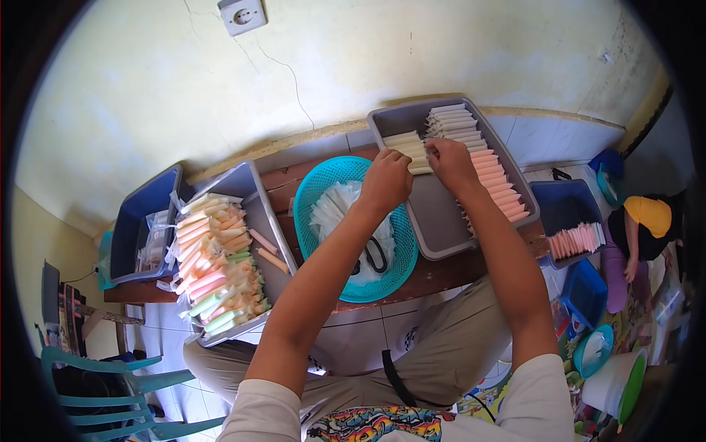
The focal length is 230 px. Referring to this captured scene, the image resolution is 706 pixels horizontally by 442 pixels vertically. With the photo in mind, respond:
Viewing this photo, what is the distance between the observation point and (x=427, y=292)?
1.591ft

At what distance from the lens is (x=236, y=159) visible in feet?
2.018

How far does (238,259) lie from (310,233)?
7.82 inches

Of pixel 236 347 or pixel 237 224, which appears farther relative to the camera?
pixel 237 224

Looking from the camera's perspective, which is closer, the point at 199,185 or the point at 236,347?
the point at 236,347

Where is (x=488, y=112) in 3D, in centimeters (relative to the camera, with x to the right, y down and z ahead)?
(44.2, -39.1, 58.5)

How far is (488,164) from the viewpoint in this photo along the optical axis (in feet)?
1.523

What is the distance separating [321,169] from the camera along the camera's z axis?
498 millimetres

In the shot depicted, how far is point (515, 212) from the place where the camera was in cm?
41.6

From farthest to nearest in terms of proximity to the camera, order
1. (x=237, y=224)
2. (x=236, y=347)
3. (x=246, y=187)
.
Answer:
1. (x=246, y=187)
2. (x=237, y=224)
3. (x=236, y=347)

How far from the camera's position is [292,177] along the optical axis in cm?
61.8

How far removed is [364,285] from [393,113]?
422mm

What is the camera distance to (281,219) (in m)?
0.622

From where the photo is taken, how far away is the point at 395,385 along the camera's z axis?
0.398 m

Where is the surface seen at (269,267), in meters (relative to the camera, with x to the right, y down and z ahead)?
(-0.215, 0.093, 0.521)

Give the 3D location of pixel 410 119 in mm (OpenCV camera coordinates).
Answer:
(147, -298, 547)

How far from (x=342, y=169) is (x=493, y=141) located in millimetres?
391

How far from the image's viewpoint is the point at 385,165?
1.242ft

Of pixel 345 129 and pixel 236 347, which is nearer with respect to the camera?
pixel 236 347

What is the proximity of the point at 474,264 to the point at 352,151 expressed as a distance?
1.536 ft

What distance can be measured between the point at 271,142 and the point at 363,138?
277 millimetres

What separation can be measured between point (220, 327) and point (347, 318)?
498 millimetres

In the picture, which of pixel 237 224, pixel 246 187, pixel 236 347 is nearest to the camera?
pixel 236 347
